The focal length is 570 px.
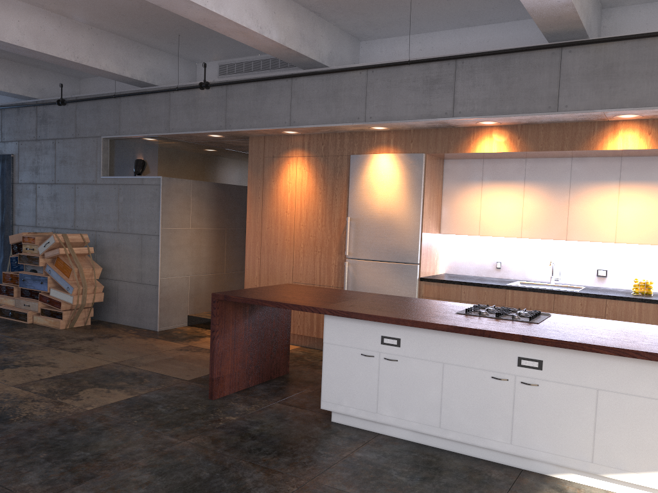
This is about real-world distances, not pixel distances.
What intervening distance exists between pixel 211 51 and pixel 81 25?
170cm

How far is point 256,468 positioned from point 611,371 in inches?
92.8

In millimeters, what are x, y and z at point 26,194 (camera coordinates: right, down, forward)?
(-5356, -1063, 9332)

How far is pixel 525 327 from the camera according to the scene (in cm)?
401

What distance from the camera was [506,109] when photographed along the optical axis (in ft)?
17.8

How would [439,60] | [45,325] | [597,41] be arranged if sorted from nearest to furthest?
1. [597,41]
2. [439,60]
3. [45,325]

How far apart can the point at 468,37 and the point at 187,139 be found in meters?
4.12

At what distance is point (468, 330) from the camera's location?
389cm

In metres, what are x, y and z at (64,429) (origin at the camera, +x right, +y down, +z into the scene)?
(-2.16, 1.28, 4.26)

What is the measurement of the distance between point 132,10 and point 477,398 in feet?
18.9

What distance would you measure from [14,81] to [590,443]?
9.79 metres

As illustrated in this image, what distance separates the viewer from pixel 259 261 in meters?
7.59

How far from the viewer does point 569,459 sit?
3706 millimetres

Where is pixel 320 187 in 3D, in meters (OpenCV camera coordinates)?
(-0.40, -0.89, 7.08)

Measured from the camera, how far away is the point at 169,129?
766 centimetres

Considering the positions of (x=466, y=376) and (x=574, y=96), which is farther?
(x=574, y=96)

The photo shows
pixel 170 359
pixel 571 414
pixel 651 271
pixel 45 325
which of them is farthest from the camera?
pixel 45 325

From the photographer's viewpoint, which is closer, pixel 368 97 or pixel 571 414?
pixel 571 414

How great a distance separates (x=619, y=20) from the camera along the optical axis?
19.2 ft

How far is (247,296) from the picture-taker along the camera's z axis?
490 centimetres

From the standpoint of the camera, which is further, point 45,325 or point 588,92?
point 45,325

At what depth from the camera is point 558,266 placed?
646cm

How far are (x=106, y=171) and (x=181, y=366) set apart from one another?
3.82 metres
